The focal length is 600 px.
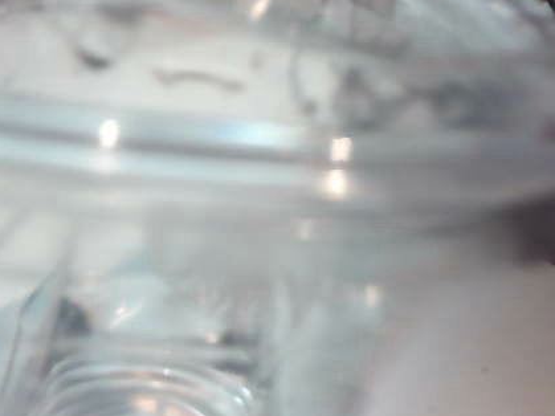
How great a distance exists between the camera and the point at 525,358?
206 mm

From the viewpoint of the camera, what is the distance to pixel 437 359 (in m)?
0.198

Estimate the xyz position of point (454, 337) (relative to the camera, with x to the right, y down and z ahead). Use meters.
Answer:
(0.060, 0.044, 0.209)

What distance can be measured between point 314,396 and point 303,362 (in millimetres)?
14

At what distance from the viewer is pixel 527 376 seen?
199 millimetres

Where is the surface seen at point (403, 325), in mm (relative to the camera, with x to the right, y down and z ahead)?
(43, 40, 210)

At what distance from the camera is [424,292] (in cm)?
22.9

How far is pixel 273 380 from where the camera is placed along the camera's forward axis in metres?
0.179

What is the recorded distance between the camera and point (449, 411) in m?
0.181

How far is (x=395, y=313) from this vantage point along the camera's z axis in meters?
0.215

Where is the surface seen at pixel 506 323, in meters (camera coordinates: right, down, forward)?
(0.081, 0.041, 0.220)

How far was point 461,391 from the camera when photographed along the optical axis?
18.8 cm

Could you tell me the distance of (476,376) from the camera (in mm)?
195
